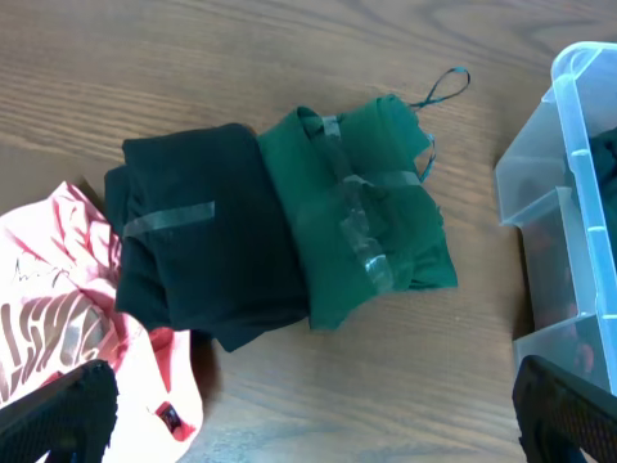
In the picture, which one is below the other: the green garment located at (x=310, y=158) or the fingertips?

the fingertips

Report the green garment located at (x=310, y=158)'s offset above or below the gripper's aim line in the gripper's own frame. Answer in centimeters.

down 2.4cm

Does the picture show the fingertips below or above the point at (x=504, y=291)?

below

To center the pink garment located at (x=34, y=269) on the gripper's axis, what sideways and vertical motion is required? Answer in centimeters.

left 19.3cm; down 8.1cm

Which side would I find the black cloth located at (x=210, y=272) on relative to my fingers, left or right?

left

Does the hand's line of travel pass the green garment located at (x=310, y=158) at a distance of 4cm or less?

yes

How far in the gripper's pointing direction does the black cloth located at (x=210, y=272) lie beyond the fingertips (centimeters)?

around 17.9cm

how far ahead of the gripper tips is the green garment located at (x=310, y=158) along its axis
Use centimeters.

around 26.1cm

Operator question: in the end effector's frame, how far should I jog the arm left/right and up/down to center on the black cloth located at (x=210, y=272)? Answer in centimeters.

left 6.7cm; down 8.1cm

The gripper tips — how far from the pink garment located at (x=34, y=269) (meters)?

around 0.277m

